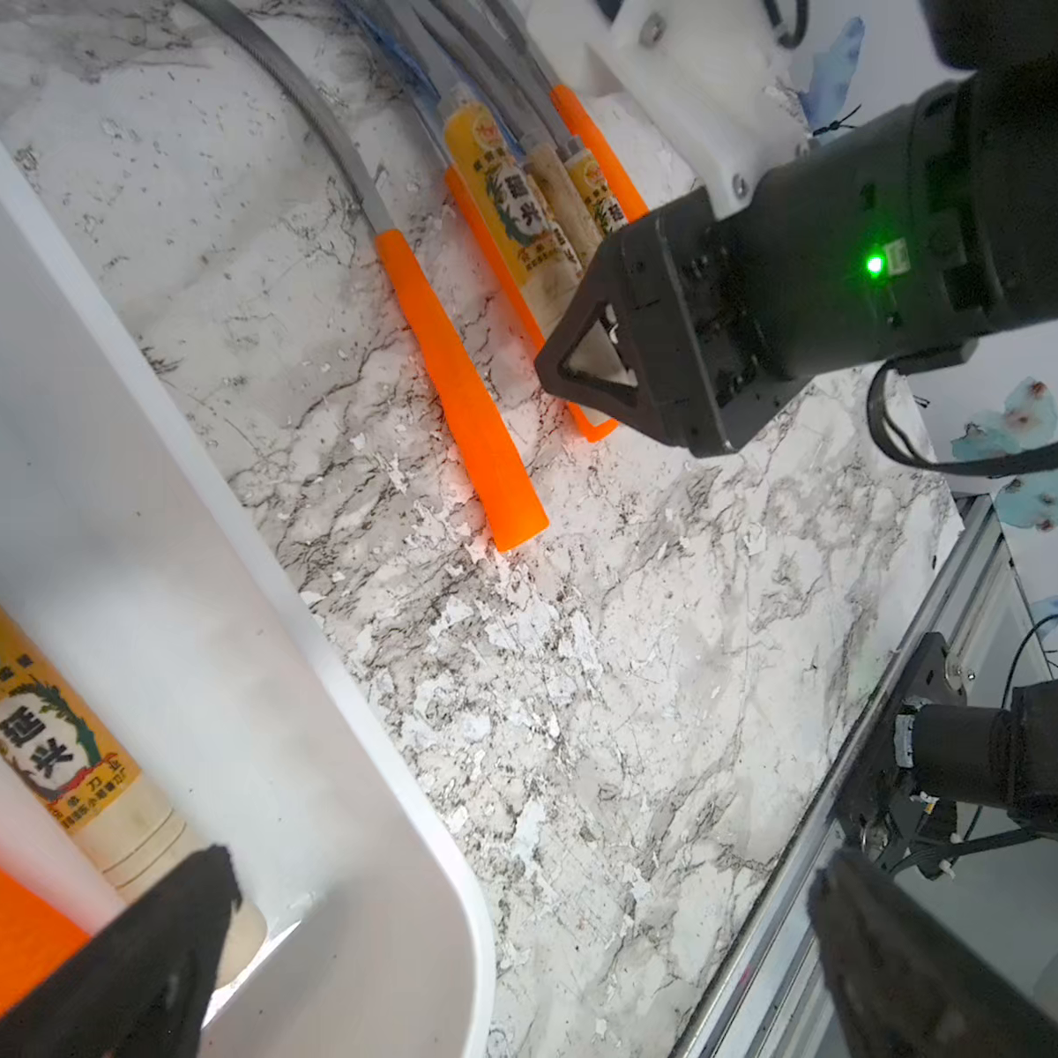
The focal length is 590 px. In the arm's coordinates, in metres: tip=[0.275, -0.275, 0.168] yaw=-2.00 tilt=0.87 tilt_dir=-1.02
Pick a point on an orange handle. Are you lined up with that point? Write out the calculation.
Orange handle: at (490, 457)
Going straight down, the gripper lands at: (284, 760)
Gap right in the picture ≈ 0.076 m
Gap up in the picture ≈ 0.120 m
Picture right, in the arm's axes = (cos(yaw), sin(yaw)) = (cos(-2.00), sin(-2.00)) = (-0.416, -0.909)
Picture up, in the arm's axes = (-sin(yaw), cos(yaw)) = (0.909, -0.416)
Move = gap right × picture right + gap up × picture up = 0.076 × (-0.416, -0.909) + 0.120 × (0.909, -0.416) = (0.077, -0.119) m
New position = tip + move = (0.275, -0.275) + (0.077, -0.119) = (0.352, -0.394) m
Length of the move = √(0.077² + (-0.119)²) = 0.142 m
Lined up (within 0.02 m)? 0.142 ≥ 0.02, so no
